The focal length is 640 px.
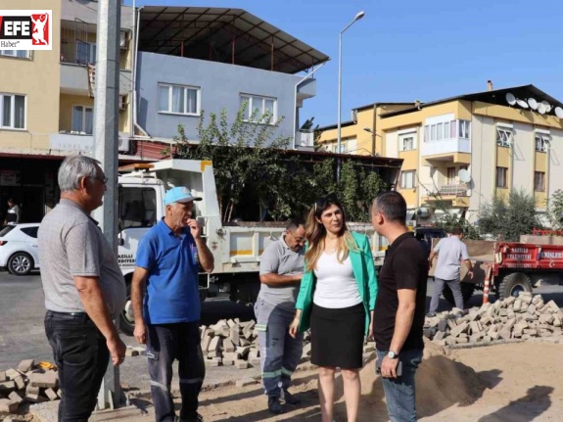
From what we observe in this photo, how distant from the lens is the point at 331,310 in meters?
4.59

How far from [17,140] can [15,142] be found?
0.11 metres

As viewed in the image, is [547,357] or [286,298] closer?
[286,298]

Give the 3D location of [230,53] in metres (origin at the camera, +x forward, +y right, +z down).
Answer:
(33.34, -2.65, -8.19)

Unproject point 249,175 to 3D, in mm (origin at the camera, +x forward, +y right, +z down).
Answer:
(13088, -659, -718)

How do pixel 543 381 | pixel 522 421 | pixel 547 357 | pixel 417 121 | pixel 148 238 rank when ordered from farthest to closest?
1. pixel 417 121
2. pixel 547 357
3. pixel 543 381
4. pixel 522 421
5. pixel 148 238

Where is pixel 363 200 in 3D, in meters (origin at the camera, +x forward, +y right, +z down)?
(14.29, 1.82, -0.24)

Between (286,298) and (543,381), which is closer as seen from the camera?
(286,298)

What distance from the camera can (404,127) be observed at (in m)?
47.7

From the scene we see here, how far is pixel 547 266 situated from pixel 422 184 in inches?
1265

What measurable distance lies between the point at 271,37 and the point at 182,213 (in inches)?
1112

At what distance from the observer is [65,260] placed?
3487mm

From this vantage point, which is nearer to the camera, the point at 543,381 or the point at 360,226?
the point at 543,381

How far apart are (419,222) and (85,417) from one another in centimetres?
3094

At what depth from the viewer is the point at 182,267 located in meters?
4.81

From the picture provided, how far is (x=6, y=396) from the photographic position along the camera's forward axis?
5.50 metres

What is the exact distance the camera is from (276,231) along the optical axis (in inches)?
405

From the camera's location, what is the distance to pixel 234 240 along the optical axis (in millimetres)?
9866

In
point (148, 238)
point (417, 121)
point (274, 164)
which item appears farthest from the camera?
point (417, 121)

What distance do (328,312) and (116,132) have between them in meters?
2.34

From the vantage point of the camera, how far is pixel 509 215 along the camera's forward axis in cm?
4111

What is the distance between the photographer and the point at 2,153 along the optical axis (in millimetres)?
24009

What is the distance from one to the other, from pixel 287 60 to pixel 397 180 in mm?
20731
